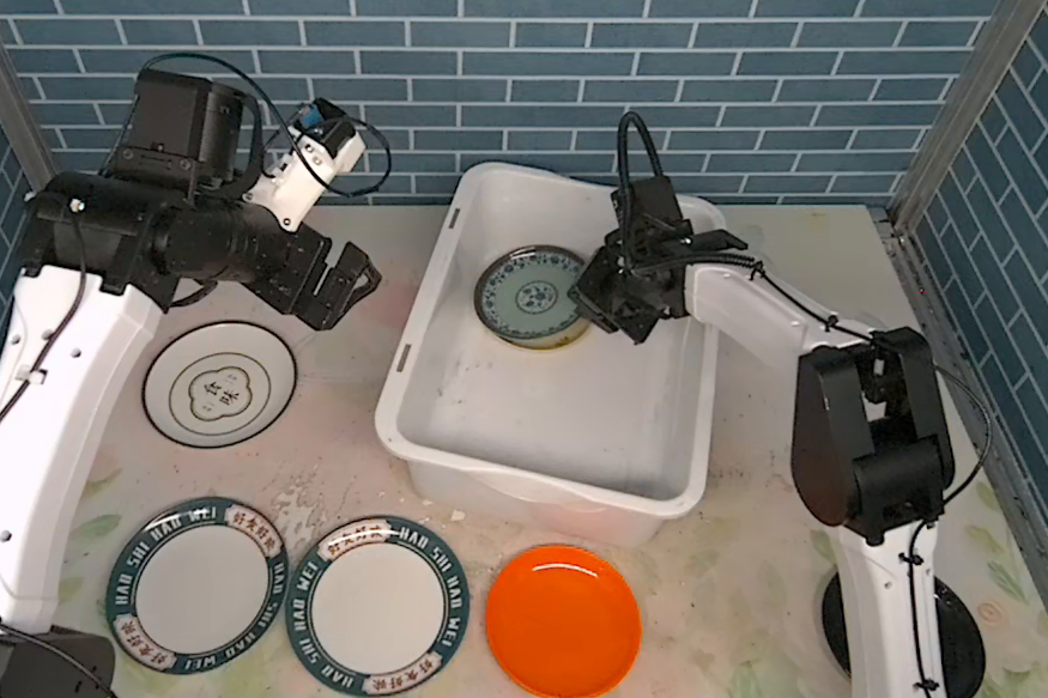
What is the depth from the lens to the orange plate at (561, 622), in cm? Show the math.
Edge pixels: (484, 622), (638, 622)
True span ≈ 15.3 cm
Apparent span = 638 − 484 = 154 px
Focal length ≈ 880 px
Depth = focal length × true span ÷ apparent span = 880 × 15.3 ÷ 154 = 87.4 cm
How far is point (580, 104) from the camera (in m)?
1.13
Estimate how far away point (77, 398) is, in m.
0.45
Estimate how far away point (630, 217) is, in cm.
86.5
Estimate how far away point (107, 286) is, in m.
0.46
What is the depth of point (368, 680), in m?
0.82
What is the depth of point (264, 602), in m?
0.87
